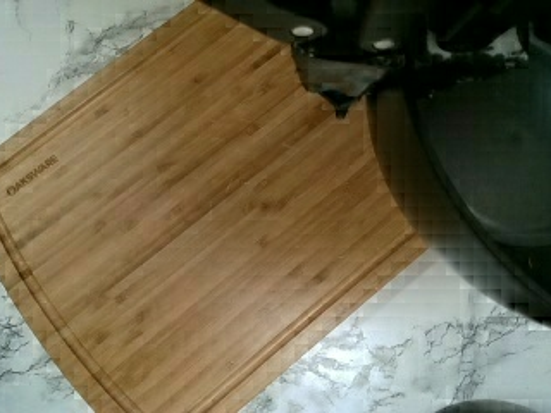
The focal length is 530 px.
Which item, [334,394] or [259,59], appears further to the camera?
[259,59]

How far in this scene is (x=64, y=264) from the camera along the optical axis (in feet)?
1.415

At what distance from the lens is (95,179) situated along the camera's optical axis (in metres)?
0.444

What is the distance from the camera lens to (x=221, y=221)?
0.434 metres

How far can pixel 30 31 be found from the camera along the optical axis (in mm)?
475

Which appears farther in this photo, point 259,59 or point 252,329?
point 259,59

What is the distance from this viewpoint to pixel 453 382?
0.422 metres

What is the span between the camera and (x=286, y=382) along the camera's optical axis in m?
0.424

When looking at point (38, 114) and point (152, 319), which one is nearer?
point (152, 319)

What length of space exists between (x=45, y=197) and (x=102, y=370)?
5.91 inches

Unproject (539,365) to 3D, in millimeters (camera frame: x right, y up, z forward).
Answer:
(208, -125, 424)

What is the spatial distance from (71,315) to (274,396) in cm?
17.4

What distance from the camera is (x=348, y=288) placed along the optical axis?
42.4cm

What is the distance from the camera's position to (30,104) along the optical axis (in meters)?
0.461

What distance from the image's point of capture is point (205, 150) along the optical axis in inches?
17.58

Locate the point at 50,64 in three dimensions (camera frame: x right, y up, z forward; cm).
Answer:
(-19.9, 12.6, 46.8)

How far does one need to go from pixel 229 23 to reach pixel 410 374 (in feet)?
1.092

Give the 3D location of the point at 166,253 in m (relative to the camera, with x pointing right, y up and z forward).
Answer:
(-0.089, -0.038, 0.430)

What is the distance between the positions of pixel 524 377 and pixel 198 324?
259 millimetres

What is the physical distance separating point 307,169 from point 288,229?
53 mm

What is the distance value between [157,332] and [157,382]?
0.123ft
